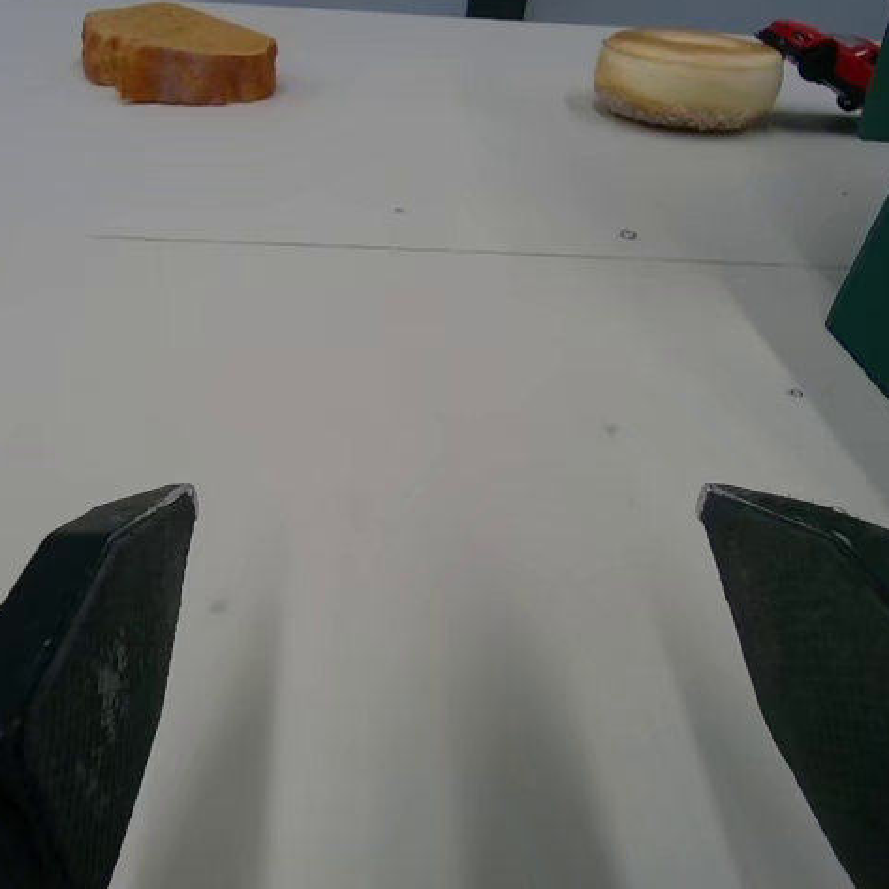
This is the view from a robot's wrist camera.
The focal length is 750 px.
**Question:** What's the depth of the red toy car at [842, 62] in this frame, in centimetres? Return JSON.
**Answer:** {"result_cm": 36.6}

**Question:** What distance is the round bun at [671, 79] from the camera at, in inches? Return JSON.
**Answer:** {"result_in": 14.0}

